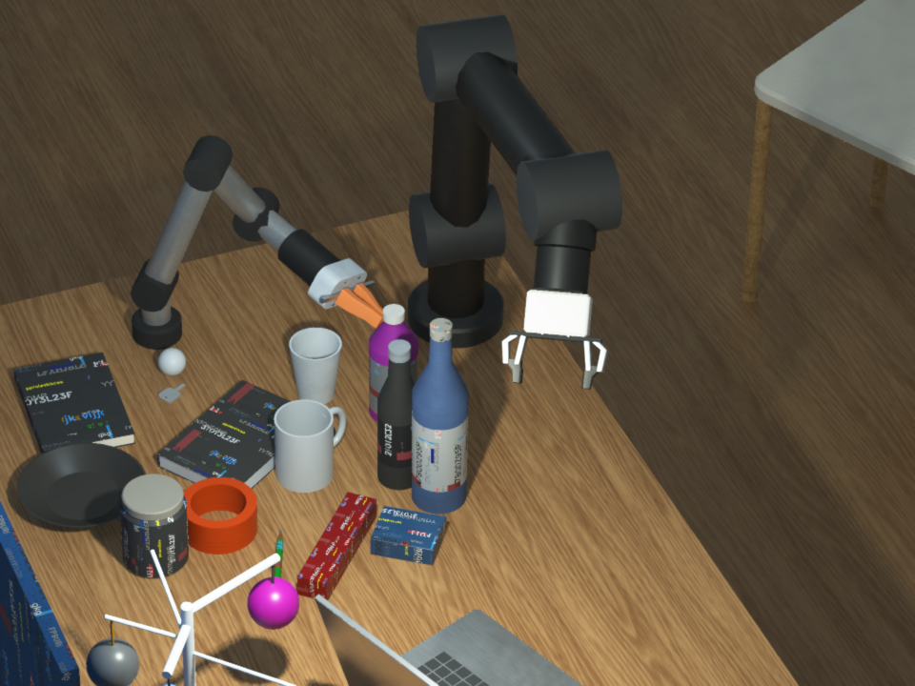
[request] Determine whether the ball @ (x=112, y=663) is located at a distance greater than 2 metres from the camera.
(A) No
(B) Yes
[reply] B
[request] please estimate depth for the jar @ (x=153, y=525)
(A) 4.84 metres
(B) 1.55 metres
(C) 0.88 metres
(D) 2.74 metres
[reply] A
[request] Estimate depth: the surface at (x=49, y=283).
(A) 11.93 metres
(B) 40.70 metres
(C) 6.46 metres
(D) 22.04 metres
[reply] C
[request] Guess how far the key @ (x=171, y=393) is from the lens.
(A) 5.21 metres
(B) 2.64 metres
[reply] A
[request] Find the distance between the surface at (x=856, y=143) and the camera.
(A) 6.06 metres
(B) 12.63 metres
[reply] A
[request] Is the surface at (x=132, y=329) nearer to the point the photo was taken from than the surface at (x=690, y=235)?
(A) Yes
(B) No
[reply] A
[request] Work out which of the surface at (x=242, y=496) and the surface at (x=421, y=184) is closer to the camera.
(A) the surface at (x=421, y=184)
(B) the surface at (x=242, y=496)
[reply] B
